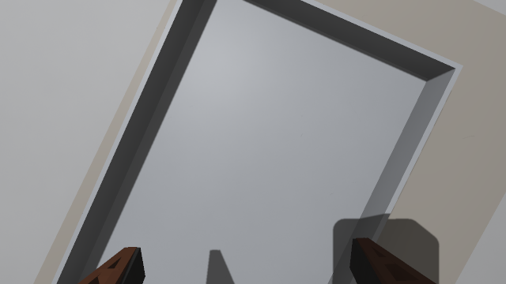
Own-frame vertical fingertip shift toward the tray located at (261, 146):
Up
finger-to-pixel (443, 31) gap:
178 mm
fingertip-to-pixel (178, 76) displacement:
Left 42 mm, then up 57 mm, then forward 102 mm
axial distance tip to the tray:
83 mm
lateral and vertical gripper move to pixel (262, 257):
Right 10 mm, then down 52 mm
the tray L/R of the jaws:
Right
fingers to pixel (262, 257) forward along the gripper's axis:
60 mm
